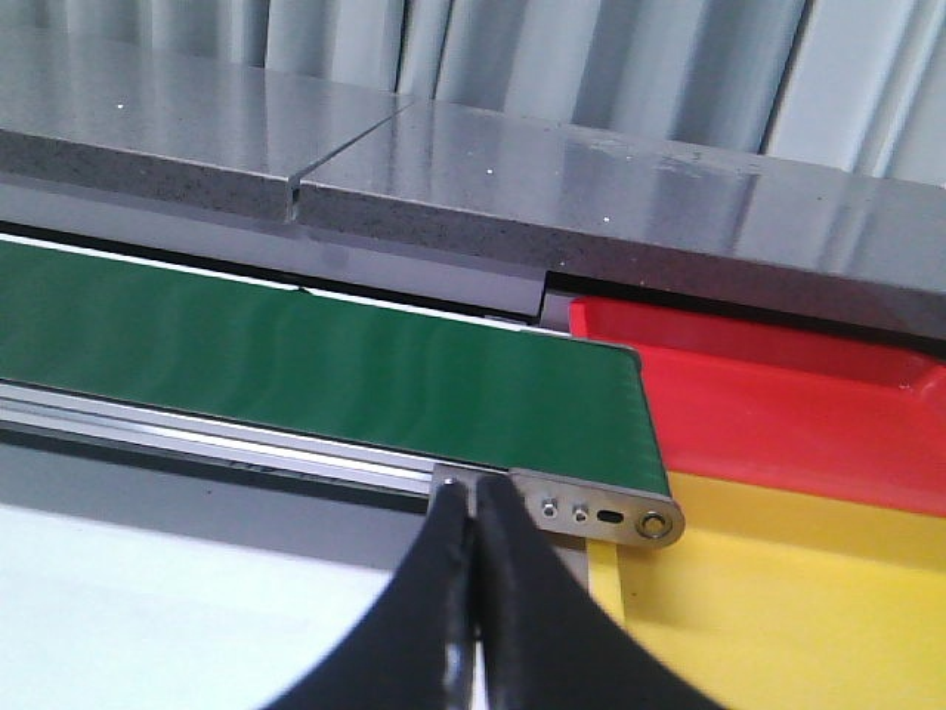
Would the jaws have to travel up or down in the wrist-cam image to be aimed directly at the yellow tray at (784, 592)? Tell me briefly.
=> Camera frame says down.
What lateral offset do the fingertips have to make up to be aligned with the yellow tray at (784, 592) in millimeters? No need to be exact. Tell me briefly.
=> About 160 millimetres to the right, I think.
Find the depth of the yellow tray at (784, 592). (in millimeters) No need to be exact. Tell me briefly.
=> Close to 376 millimetres.
